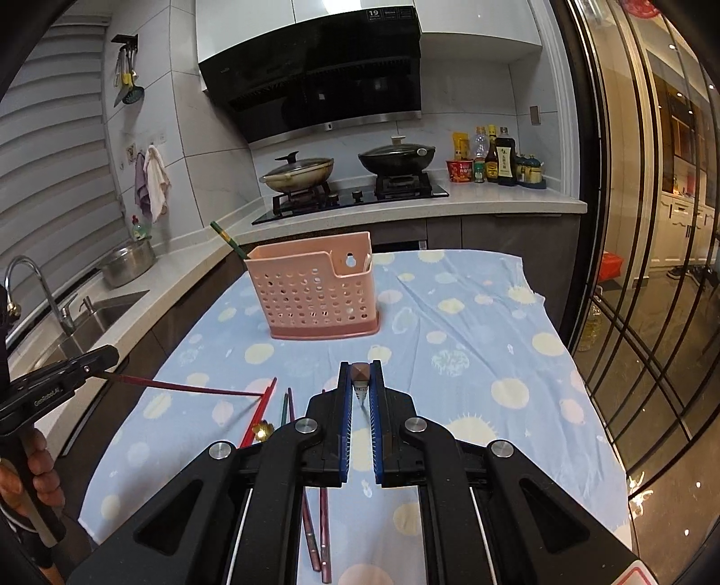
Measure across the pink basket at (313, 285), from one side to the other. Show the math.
Actual span ≈ 15.7 cm
Edge pixels: (306, 239), (318, 338)
Span in the image = √((318 − 306)² + (338 − 239)²) = 100 px
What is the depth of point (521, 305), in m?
0.427
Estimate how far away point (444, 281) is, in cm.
53.2
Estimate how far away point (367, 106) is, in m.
1.067
